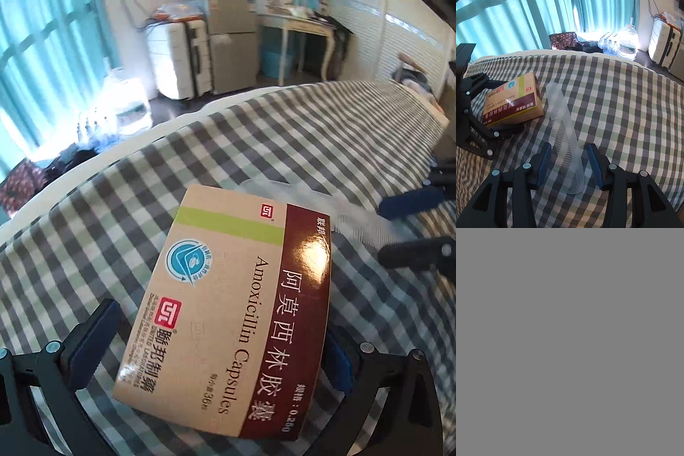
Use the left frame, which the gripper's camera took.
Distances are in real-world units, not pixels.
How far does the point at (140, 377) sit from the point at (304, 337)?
Straight line: 6.5 centimeters.
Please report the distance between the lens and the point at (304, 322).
7.7 centimeters, roughly.
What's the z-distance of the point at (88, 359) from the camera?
The camera is 6.1 centimeters from the point at (88, 359).
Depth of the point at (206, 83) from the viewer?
It's roughly 128.5 centimeters from the lens.
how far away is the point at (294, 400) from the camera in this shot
Somewhere near 6.0 centimeters.
